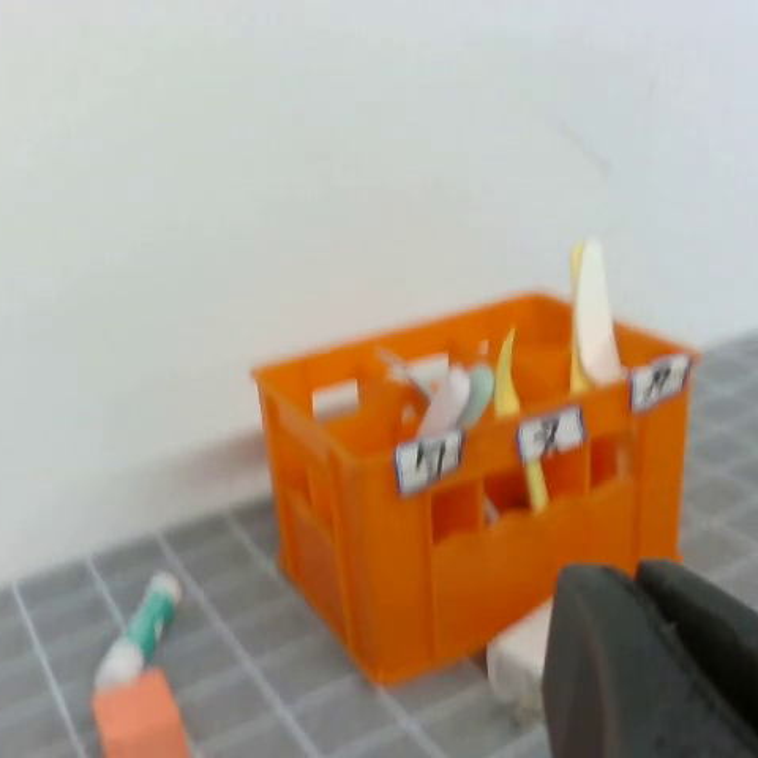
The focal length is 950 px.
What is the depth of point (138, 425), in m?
0.64
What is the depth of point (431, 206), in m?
0.67
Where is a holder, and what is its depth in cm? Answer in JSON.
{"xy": [491, 539], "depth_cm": 48.7}
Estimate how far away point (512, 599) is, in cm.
50.9
